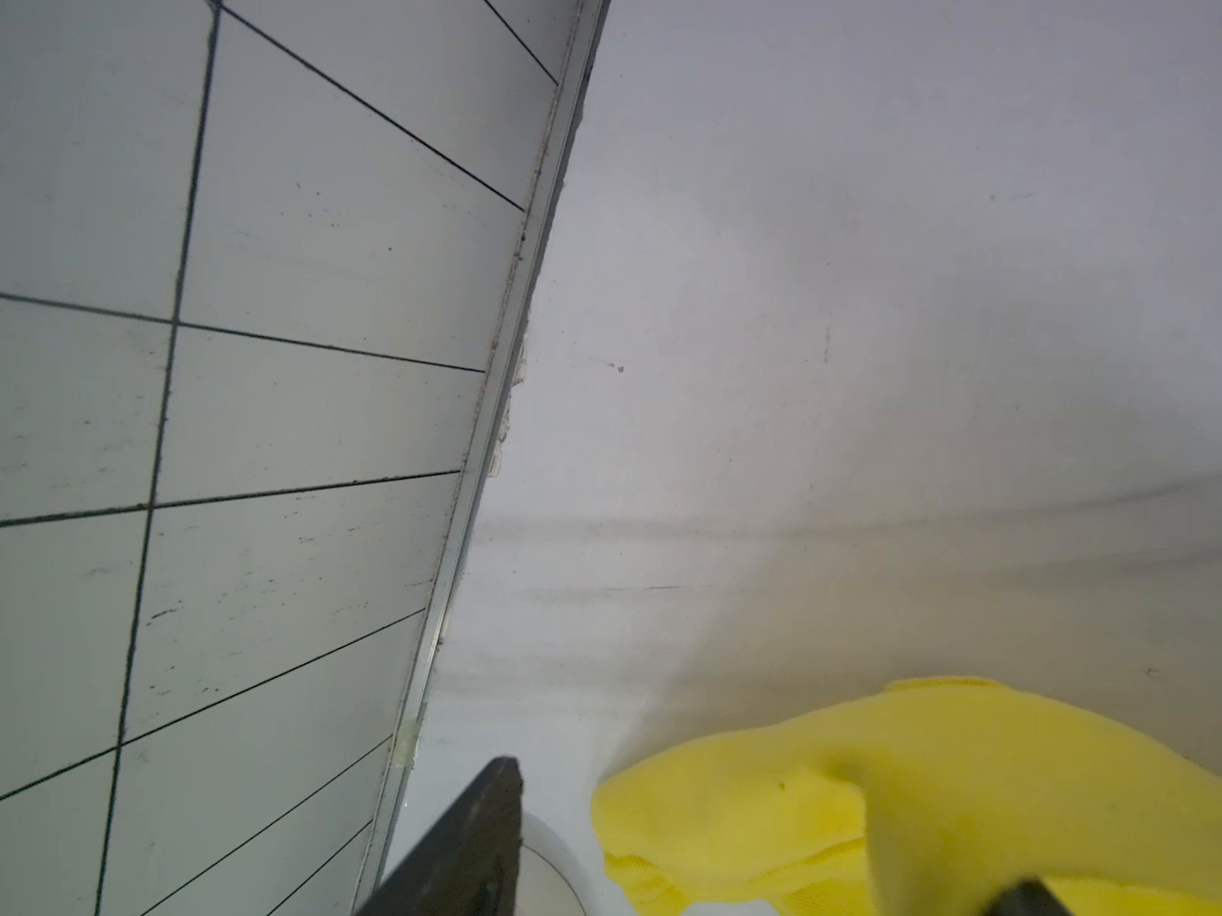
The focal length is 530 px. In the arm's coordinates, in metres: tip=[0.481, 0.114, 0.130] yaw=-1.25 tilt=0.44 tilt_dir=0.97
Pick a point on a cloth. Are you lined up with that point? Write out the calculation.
Cloth: at (922, 848)
Going straight down, the gripper lands at: (761, 580)
Offset right in the picture ≈ 0.040 m
Offset up in the picture ≈ -0.005 m
Picture right, in the arm's axes = (cos(yaw), sin(yaw)) = (cos(-1.25), sin(-1.25)) = (0.315, -0.949)
Picture up, in the arm's axes = (-sin(yaw), cos(yaw)) = (0.949, 0.315)
Move = offset right · picture right + offset up · picture up = 0.040 · (0.315, -0.949) + (-0.005) · (0.949, 0.315) = (0.008, -0.040) m
Target = tip + move = (0.481, 0.114) + (0.008, -0.040) = (0.489, 0.074) m
Length of the move = √(0.008² + (-0.040)²) = 0.041 m
Lined up (within 0.02 m)? 0.041 ≥ 0.02, so no
